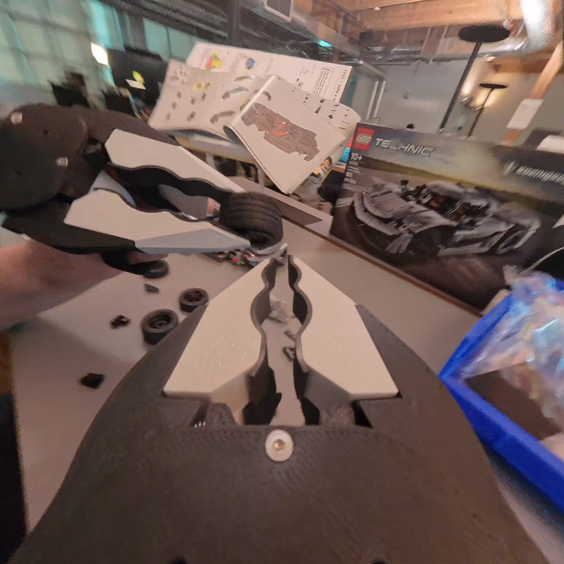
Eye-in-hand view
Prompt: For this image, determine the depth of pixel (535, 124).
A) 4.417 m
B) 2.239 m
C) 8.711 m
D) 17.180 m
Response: A

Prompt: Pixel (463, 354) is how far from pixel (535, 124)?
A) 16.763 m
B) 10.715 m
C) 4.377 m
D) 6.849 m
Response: D

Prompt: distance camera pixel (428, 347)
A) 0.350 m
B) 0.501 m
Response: A

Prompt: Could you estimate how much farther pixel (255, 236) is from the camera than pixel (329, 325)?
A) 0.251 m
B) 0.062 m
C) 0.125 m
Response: B

